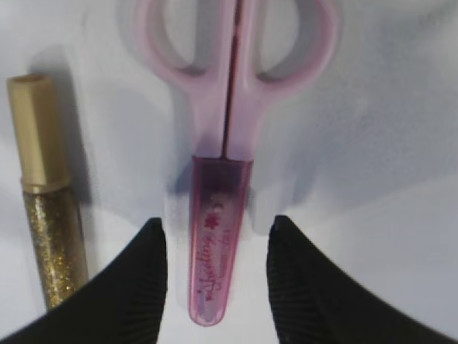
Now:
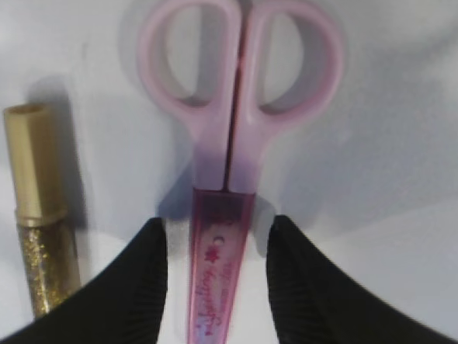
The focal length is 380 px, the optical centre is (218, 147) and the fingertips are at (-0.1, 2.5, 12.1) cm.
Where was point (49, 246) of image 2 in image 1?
[54, 213]
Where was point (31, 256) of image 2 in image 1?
[37, 222]
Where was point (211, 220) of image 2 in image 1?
[211, 187]
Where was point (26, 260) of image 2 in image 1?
[32, 227]
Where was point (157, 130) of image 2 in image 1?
[156, 100]
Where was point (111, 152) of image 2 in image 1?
[112, 123]
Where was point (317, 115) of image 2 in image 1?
[312, 83]
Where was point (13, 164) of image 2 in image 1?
[18, 132]
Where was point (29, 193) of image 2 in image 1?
[34, 161]
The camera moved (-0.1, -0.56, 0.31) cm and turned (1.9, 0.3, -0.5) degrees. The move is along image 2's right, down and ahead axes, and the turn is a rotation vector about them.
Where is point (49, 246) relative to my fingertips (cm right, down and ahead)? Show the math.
In image 1: (54, 213)
Lens distortion: small
Corrected for the turn = (54, 213) rotated by (-1.9, -0.3, 0.5) degrees = (50, 225)
Shift in y = 225 − 246 = -21 px
Pixels from centre = 225 − 147 = 78 px
Depth = (focal length × move down − pixels from centre × move ahead) ÷ shift = (380 × (-0.56) − 78 × 0.31) ÷ (-21) = (-212.8 − 24.18) ÷ (-21) = -236.98 ÷ (-21) = 11.3 cm
Right of the camera = (x − centre x) × depth ÷ focal length = (49 − 218) × 11.3 ÷ 380 = -5.0 cm
Down from the camera = (y − centre y) × depth ÷ focal length = (246 − 147) × 11.3 ÷ 380 = 2.9 cm
Offset = (right, down, depth) − fingertips = (-5.0, 2.9, 11.3) − (-0.1, 2.5, 12.1) = (-4.9, 0.4, -0.8) cm
If I closed now, would that point be between the fingertips? maybe
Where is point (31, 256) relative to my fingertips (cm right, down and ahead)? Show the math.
In image 1: (37, 222)
Lens distortion: small
Corrected for the turn = (37, 222) rotated by (-1.9, -0.3, 0.5) degrees = (33, 234)
Shift in y = 234 − 256 = -22 px
Pixels from centre = 234 − 147 = 87 px
Depth = (focal length × move down − pixels from centre × move ahead) ÷ shift = (380 × (-0.56) − 87 × 0.31) ÷ (-22) = (-212.8 − 26.97) ÷ (-22) = -239.77 ÷ (-22) = 10.9 cm
Right of the camera = (x − centre x) × depth ÷ focal length = (31 − 218) × 10.9 ÷ 380 = -5.4 cm
Down from the camera = (y − centre y) × depth ÷ focal length = (256 − 147) × 10.9 ÷ 380 = 3.1 cm
Offset = (right, down, depth) − fingertips = (-5.4, 3.1, 10.9) − (-0.1, 2.5, 12.1) = (-5.3, 0.6, -1.2) cm
If I closed now, would that point be between the fingertips? no
